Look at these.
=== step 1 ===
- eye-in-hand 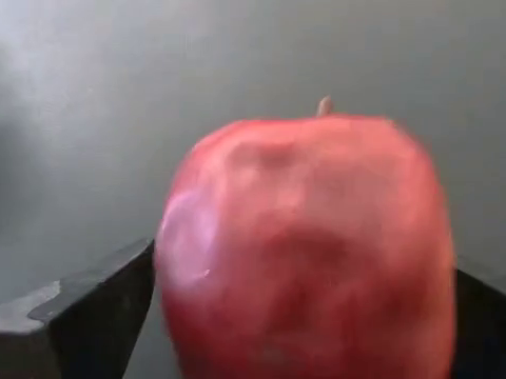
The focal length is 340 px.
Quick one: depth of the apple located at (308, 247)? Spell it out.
seven centimetres
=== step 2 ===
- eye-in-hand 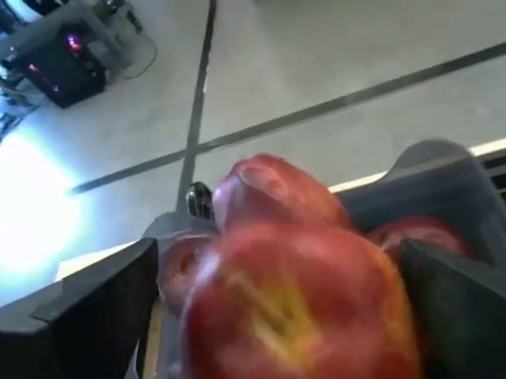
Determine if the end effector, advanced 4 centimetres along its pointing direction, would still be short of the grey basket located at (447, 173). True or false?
true
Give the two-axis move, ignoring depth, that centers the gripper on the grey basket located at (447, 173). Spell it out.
right by nine centimetres / up by zero centimetres
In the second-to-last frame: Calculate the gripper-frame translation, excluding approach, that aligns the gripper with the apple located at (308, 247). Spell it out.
right by zero centimetres / up by two centimetres
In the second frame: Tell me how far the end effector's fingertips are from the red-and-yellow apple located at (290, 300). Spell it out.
three centimetres
